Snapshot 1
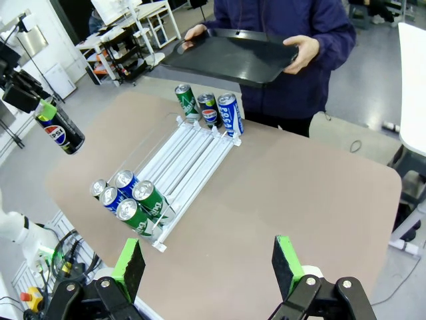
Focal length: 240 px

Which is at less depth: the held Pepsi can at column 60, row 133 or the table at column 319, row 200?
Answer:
held Pepsi can
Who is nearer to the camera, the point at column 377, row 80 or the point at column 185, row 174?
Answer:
point at column 185, row 174
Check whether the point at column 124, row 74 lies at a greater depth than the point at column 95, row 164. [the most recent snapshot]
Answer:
yes
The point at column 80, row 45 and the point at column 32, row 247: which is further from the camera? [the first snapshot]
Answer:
point at column 80, row 45
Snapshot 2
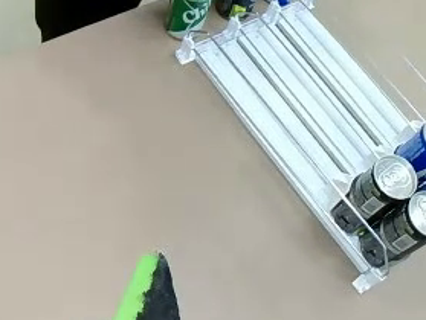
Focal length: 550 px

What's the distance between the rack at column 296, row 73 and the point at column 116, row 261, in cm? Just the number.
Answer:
35.0
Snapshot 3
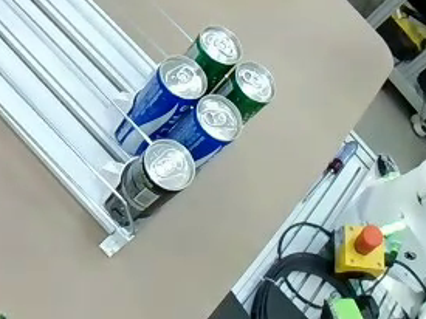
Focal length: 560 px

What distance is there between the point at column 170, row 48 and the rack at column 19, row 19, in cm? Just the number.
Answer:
21.0
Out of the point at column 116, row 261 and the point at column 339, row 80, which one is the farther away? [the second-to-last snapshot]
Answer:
point at column 339, row 80
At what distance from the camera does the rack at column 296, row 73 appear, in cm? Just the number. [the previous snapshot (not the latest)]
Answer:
73.7
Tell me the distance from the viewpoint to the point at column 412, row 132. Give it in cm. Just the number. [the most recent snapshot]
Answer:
246.6
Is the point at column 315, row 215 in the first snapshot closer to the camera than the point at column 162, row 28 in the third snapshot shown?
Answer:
yes
